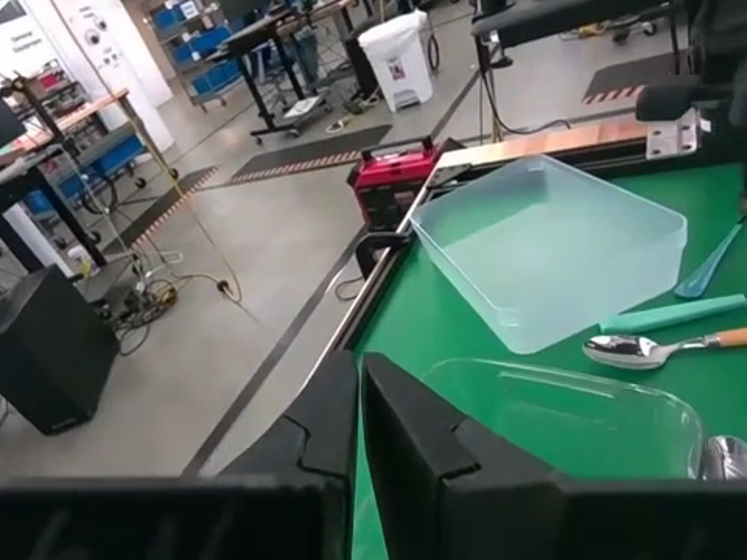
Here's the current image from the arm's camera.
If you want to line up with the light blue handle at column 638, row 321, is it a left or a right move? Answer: Right.
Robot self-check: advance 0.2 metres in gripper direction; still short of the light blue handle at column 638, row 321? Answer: Yes.
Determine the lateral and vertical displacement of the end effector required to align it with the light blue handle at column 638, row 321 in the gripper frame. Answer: Right 0.276 metres; down 0.125 metres.
